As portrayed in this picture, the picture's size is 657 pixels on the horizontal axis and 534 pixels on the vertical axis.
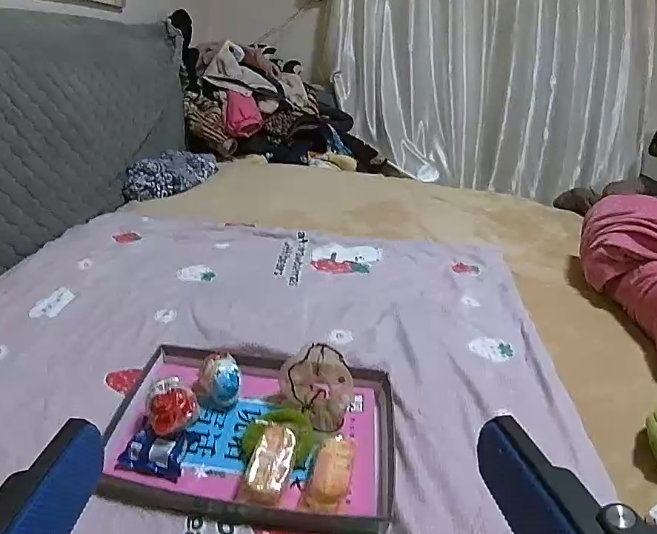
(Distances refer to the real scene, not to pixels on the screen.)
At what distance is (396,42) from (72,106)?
1933mm

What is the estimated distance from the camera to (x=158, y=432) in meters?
0.42

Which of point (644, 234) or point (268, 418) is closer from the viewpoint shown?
point (268, 418)

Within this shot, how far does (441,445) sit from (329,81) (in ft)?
8.07

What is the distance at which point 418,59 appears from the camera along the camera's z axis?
2.41m

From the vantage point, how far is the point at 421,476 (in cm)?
44.5

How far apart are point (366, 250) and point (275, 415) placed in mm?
560

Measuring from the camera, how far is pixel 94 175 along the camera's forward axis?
45.85 inches

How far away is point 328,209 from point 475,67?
1.78 metres

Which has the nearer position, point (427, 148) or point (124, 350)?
point (124, 350)

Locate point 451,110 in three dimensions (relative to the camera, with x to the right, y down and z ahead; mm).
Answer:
(733, -922, 2514)

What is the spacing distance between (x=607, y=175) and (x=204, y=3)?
2851 mm

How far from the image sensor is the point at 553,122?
2554 mm

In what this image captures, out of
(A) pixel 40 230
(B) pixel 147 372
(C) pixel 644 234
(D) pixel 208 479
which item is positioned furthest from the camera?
(A) pixel 40 230

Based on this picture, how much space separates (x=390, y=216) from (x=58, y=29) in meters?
1.12

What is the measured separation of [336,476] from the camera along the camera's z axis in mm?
413

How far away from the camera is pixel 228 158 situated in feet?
6.13

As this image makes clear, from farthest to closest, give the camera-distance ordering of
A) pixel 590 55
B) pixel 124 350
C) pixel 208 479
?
pixel 590 55 > pixel 124 350 > pixel 208 479

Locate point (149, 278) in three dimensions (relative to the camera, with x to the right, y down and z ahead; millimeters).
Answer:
(-327, 19, 788)

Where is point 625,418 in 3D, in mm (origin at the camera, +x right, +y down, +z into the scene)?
(446, 214, 543)

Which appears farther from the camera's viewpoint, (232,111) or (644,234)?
(232,111)

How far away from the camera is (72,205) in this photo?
1068 millimetres

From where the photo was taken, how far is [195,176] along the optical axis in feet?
4.74
